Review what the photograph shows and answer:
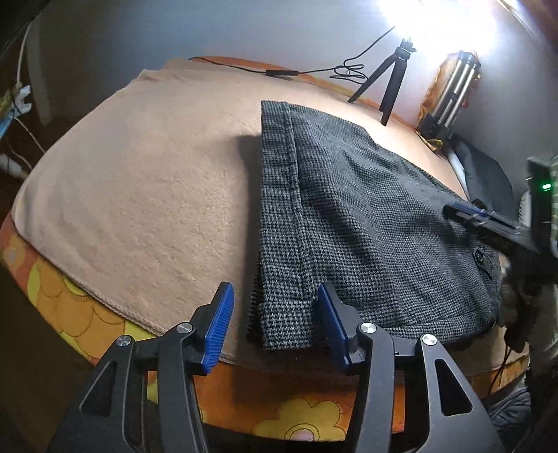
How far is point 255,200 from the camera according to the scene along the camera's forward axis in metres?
0.190

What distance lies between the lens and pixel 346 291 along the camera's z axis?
13.1 centimetres

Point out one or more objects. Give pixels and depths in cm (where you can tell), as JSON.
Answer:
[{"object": "tan blanket", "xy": [139, 194], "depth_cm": 16.5}, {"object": "black tripod", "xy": [396, 80], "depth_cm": 30.4}, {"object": "button pocket", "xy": [481, 258]}, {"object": "grey houndstooth pants", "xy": [348, 216], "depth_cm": 15.5}]

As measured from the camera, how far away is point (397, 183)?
0.737 feet

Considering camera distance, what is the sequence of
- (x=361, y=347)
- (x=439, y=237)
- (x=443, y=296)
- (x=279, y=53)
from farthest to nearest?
(x=279, y=53) → (x=439, y=237) → (x=443, y=296) → (x=361, y=347)

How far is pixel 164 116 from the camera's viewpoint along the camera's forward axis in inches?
9.10

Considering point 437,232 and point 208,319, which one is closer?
point 208,319

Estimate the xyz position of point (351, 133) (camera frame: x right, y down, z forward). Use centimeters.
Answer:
(9.8, -12.6, 24.4)

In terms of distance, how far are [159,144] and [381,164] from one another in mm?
268

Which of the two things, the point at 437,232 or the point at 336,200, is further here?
the point at 437,232

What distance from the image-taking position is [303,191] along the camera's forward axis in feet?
0.549

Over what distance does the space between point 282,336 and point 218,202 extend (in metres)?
0.121

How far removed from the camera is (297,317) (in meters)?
0.117

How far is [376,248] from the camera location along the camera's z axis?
0.149m

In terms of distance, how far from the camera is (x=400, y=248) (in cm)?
18.1

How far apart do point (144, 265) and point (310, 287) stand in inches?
4.69

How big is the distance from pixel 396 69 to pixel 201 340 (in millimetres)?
506

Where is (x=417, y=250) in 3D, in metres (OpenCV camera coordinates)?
(0.144, 0.019, 0.183)
